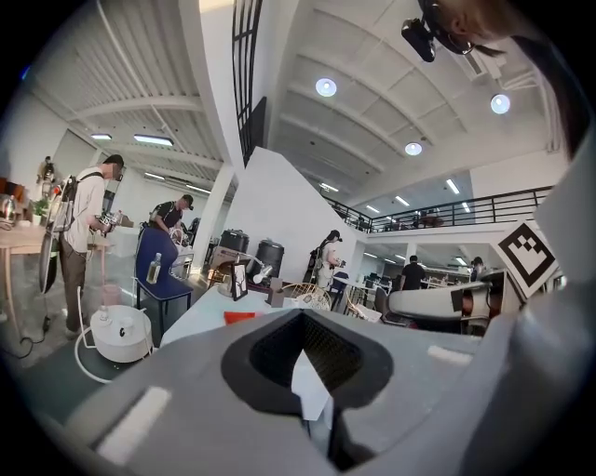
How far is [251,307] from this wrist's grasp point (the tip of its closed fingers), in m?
0.679

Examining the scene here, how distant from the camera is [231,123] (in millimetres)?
1717

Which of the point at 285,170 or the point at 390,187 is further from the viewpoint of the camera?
the point at 390,187

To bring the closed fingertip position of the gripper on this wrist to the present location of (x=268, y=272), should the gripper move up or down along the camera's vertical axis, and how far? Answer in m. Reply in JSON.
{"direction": "down", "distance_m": 0.134}

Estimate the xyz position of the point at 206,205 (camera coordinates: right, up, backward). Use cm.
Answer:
(-185.0, 67.3, -245.8)

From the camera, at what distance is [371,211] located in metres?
6.007

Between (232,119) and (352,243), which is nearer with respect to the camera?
(232,119)

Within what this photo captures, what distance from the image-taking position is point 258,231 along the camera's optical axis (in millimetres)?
3403

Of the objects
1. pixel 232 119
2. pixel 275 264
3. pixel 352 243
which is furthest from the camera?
pixel 352 243

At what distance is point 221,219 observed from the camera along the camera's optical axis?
4280 millimetres

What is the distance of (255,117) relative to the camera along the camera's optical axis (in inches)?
116.99

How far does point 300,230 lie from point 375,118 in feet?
14.017

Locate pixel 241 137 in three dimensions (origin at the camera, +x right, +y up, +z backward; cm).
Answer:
(-136.0, 241.7, -273.9)

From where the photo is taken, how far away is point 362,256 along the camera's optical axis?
18.326 ft

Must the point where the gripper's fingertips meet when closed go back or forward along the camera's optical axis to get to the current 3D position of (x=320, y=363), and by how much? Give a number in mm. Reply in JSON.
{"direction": "back", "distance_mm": 35}

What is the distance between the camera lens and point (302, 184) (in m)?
3.797

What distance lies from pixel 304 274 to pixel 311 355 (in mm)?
3709

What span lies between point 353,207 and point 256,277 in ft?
20.076

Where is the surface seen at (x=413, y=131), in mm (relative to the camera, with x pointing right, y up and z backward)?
(3521, 3375, -3004)

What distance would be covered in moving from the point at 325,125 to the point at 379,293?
5.170 metres

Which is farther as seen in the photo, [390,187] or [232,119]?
[390,187]

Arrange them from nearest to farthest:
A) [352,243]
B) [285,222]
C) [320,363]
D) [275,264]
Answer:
[320,363], [275,264], [285,222], [352,243]

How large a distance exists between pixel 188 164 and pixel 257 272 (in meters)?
3.698

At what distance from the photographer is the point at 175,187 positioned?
3.785 metres

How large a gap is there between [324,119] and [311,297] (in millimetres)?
5233

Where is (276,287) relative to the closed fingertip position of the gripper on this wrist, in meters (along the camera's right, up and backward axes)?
(-0.146, -0.231, -0.688)

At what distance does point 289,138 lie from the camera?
4758 mm
